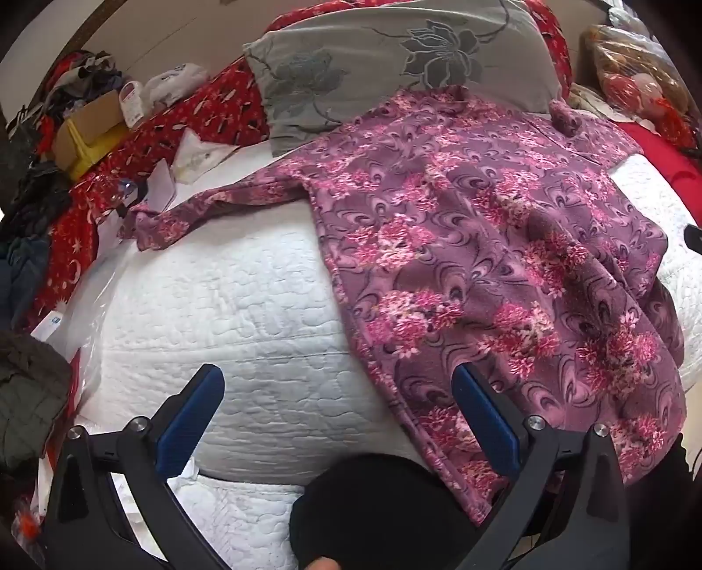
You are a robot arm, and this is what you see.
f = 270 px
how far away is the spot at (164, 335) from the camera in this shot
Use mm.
Approximately 246mm.
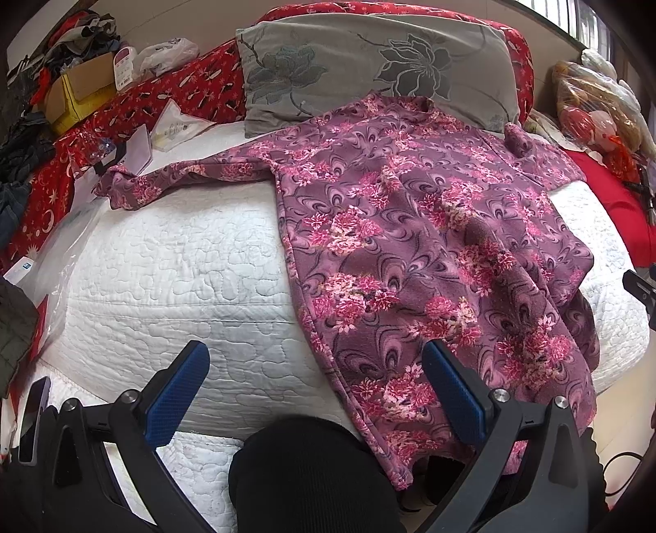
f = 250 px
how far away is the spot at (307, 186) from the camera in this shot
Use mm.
Approximately 272mm.
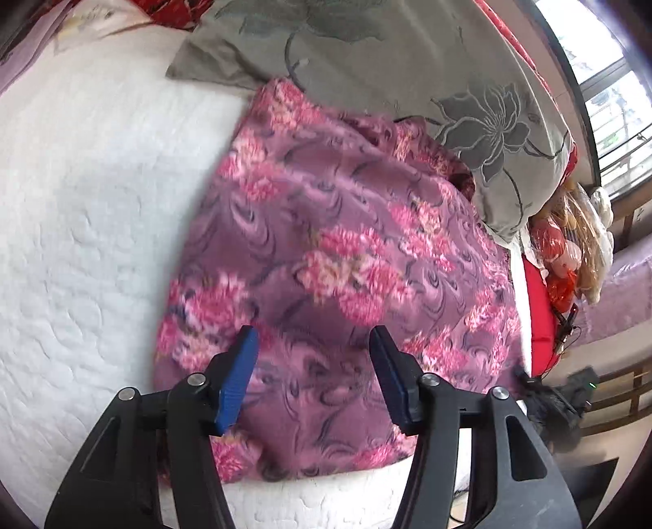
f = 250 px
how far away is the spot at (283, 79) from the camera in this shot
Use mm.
Approximately 179mm.
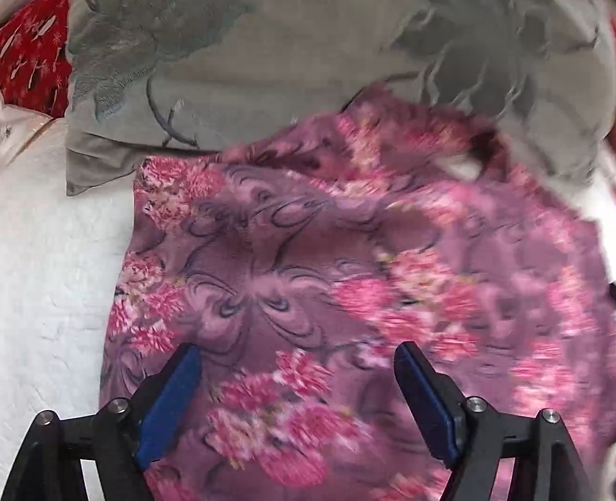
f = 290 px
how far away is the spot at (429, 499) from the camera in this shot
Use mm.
Approximately 76mm.
